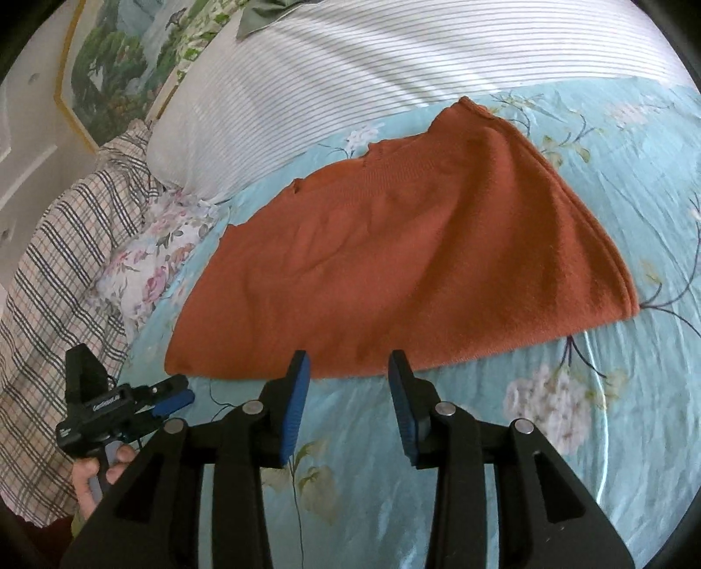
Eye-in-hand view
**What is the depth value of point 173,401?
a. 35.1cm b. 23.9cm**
b. 23.9cm

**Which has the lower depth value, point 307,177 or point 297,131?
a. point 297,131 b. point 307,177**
b. point 307,177

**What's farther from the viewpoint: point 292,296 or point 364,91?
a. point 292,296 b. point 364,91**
b. point 364,91

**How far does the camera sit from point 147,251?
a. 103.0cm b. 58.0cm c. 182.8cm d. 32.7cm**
b. 58.0cm

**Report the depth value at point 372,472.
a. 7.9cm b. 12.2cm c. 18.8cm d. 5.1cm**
b. 12.2cm

